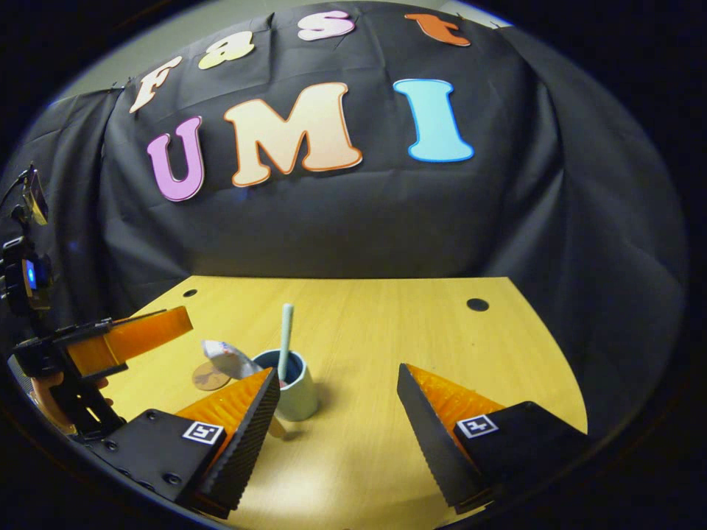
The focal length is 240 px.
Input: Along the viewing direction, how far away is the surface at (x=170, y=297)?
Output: 61.7 centimetres.
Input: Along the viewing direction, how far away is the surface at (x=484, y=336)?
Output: 37.2 centimetres.
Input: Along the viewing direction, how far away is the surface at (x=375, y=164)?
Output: 56.2 centimetres.
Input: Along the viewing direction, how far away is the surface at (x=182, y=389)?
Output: 27.9 centimetres.
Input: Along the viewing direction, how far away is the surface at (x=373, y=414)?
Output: 25.6 centimetres.
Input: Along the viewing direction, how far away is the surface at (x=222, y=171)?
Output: 58.4 centimetres.
